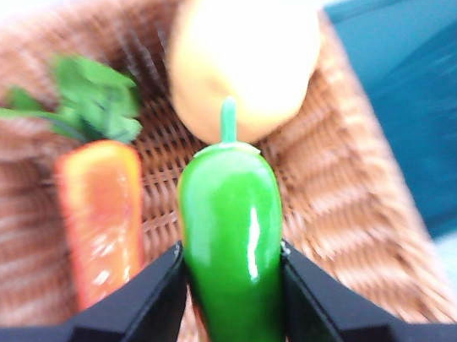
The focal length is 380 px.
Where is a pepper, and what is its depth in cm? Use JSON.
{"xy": [233, 251], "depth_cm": 9.9}
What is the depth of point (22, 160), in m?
0.211
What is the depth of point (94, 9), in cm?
18.5
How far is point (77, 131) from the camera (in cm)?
19.0
